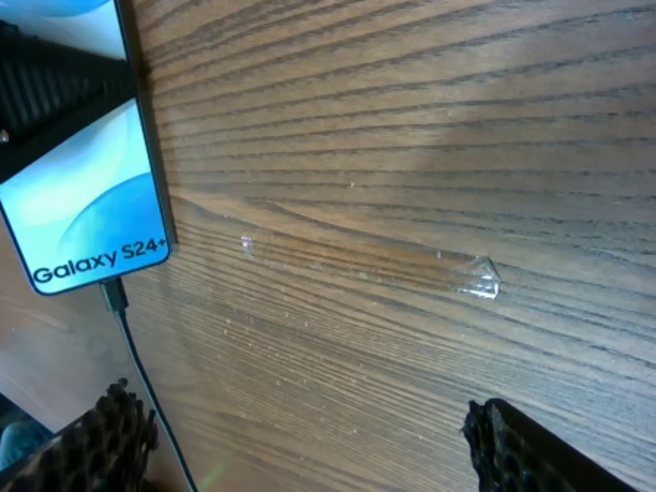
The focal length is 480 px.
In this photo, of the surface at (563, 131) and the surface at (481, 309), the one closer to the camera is the surface at (563, 131).
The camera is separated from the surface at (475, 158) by 0.16 metres.
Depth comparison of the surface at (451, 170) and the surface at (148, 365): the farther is the surface at (148, 365).
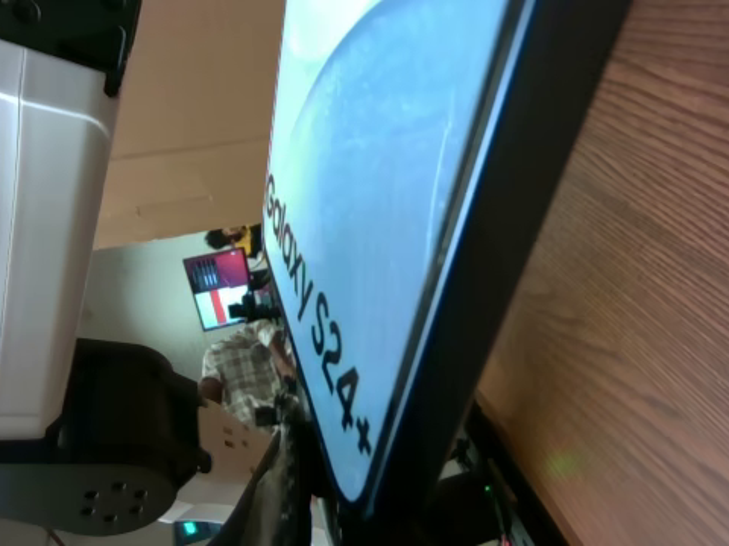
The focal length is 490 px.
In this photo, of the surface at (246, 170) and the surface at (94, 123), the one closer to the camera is the surface at (94, 123).
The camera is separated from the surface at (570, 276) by 0.34 metres.
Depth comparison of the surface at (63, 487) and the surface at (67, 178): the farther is the surface at (63, 487).
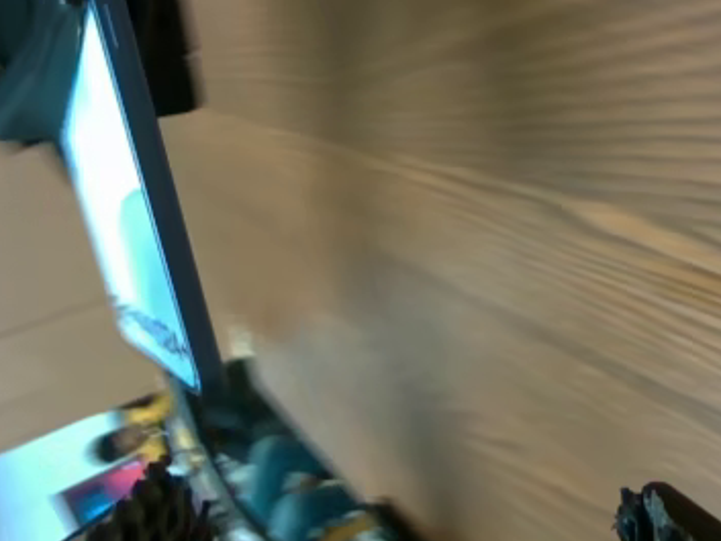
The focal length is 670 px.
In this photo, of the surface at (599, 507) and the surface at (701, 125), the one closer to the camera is the surface at (701, 125).
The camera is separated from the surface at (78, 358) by 1.04 metres.
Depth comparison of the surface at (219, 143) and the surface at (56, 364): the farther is the surface at (56, 364).
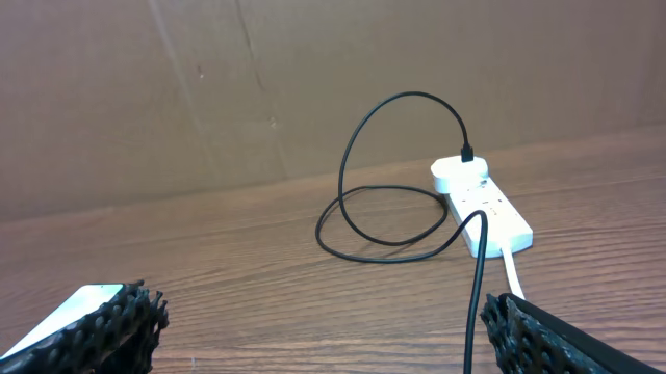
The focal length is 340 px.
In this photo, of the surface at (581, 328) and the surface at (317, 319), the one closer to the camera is the surface at (581, 328).
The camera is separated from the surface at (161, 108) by 0.62 metres.
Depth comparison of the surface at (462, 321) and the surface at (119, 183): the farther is the surface at (119, 183).
